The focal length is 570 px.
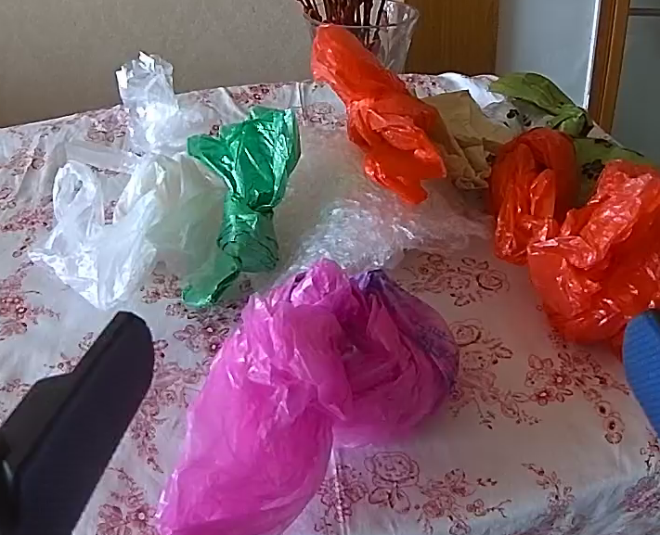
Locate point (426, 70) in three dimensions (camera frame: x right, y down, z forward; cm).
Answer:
(15.9, -32.6, 89.6)

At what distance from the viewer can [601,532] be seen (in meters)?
0.228

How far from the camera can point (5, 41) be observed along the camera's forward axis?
32.53 inches

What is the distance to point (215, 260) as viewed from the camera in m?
0.286

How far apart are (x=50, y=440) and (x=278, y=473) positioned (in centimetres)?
10.6

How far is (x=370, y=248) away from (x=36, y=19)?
0.849 meters

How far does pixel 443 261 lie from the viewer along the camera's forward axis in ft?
1.047

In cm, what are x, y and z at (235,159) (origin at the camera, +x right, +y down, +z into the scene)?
(-5.4, -5.9, 31.3)

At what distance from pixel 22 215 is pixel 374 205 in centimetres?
26.1

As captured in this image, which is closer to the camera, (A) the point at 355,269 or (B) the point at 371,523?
(B) the point at 371,523

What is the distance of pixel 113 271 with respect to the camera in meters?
0.258

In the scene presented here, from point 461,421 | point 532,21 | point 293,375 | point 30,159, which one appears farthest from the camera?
point 532,21

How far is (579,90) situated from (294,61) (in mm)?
528

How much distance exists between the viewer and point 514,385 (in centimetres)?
24.7

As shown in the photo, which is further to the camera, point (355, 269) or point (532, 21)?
point (532, 21)

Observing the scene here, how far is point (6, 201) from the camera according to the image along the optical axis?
386mm

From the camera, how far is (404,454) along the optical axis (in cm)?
22.5

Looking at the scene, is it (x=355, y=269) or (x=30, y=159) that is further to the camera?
(x=30, y=159)

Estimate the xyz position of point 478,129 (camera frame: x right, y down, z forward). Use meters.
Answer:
(0.100, -0.092, 0.366)

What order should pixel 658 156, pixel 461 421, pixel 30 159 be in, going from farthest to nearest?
1. pixel 658 156
2. pixel 30 159
3. pixel 461 421

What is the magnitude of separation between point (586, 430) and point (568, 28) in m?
0.867

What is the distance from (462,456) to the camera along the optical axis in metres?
0.221

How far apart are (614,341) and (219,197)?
21.6cm
